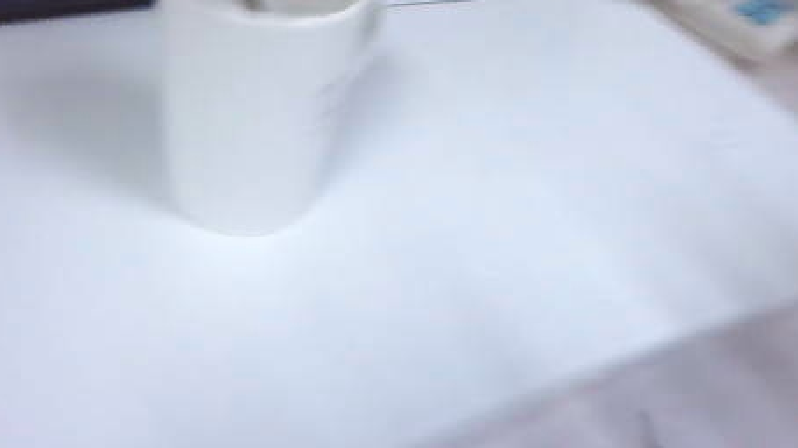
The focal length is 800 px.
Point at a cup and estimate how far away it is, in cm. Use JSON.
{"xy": [257, 72], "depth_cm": 30.5}
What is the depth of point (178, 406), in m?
0.30
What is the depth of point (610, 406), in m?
0.35
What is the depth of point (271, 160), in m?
0.34
